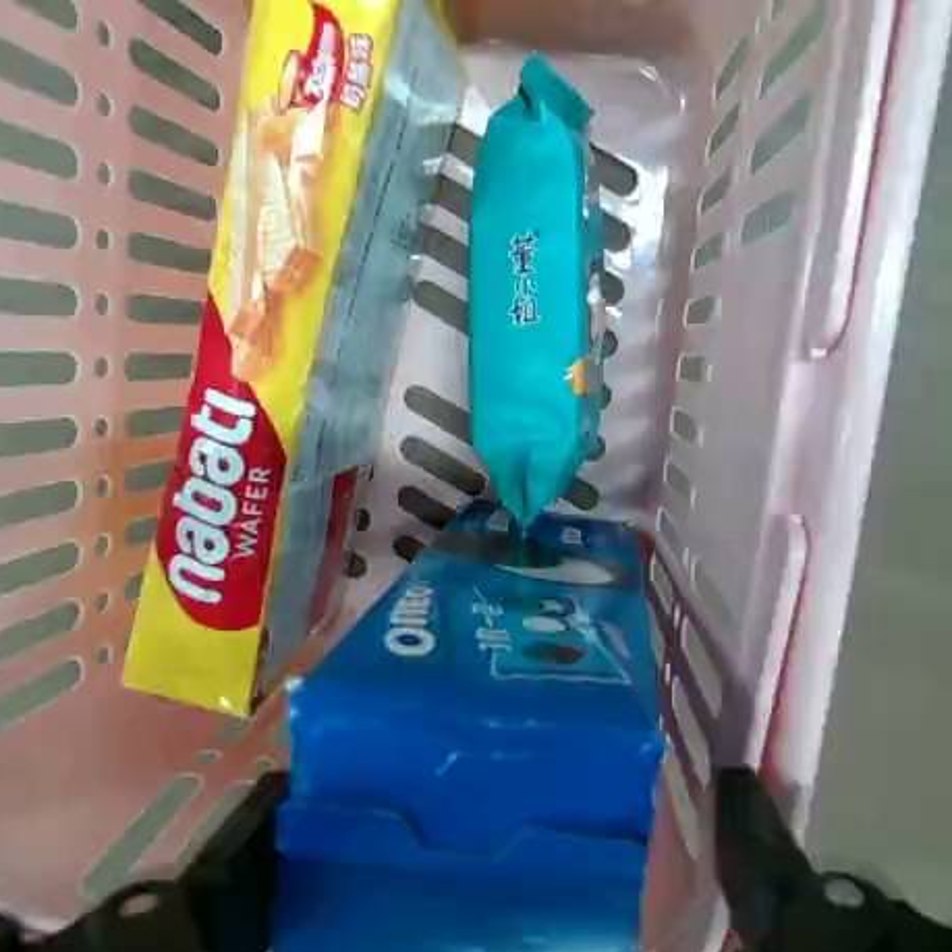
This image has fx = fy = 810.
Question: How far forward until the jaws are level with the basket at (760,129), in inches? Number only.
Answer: 1.7

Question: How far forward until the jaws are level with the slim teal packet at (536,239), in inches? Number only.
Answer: 3.5

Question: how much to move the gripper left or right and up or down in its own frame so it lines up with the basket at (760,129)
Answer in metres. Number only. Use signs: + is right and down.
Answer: (0.055, -0.136)

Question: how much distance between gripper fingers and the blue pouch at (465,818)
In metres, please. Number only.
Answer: 0.032

